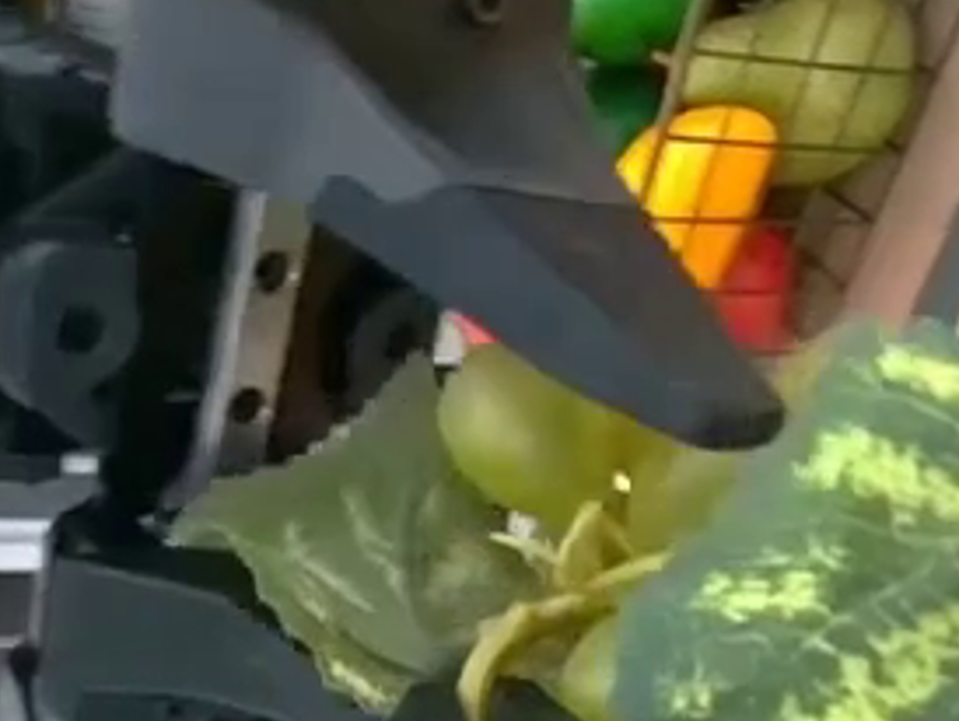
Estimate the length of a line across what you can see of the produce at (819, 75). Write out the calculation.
Real span ≈ 6.9 cm
Edge pixels: (756, 12), (885, 141)
Apparent span = √((885 - 756)² + (141 - 12)²) = 182 px
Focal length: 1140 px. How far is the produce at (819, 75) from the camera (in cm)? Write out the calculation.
Depth = focal length × real span / apparent span = 1140 × 6.9 / 182 = 43.2 cm
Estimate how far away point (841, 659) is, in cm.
7.9
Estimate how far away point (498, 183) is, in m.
0.115
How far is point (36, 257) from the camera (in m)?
0.145
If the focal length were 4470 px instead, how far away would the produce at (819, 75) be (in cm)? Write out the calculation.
Depth = focal length × real span / apparent span = 4470 × 6.9 / 182 = 169.5 cm
